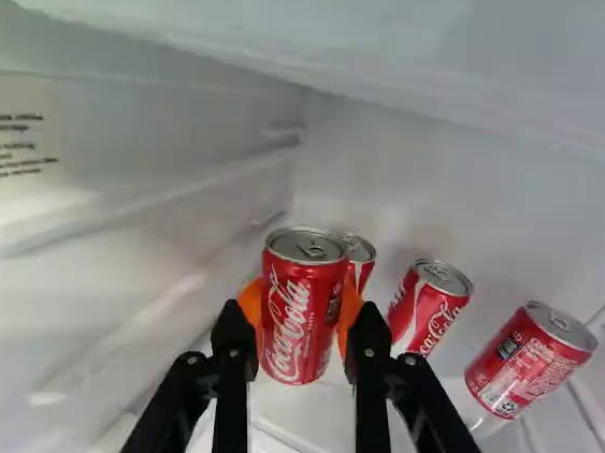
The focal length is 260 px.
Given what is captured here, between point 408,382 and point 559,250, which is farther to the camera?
point 559,250

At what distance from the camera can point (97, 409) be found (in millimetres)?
141

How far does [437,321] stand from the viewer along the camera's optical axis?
8.58 inches

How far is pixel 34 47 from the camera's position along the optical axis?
78 mm

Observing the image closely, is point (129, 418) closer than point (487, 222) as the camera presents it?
Yes

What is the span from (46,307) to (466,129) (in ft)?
1.068

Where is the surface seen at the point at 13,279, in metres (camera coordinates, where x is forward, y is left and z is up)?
(0.089, 0.105, -0.019)

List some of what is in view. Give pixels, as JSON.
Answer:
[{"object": "red drink can", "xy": [302, 306]}]

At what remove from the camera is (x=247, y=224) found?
24.3 centimetres

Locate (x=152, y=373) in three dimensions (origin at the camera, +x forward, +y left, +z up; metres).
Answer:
(0.178, 0.110, -0.108)

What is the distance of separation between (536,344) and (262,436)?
32.5cm

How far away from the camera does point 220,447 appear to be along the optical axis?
0.263 ft

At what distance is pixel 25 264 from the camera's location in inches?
3.59

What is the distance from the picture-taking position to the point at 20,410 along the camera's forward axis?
0.101 m

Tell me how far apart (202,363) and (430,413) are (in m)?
0.101

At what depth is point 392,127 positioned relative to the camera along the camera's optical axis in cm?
27.0

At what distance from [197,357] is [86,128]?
4.21 inches
